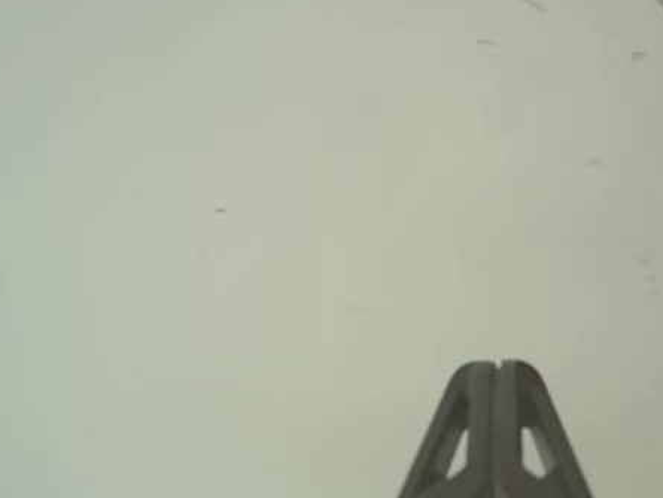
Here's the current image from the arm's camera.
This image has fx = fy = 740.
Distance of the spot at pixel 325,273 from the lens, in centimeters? 66.7
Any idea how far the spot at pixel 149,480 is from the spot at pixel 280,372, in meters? 0.180
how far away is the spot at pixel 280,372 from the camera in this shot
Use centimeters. 70.2
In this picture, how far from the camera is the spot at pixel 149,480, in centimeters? 75.4
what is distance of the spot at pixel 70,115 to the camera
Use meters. 0.640
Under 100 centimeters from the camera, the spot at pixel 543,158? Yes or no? yes
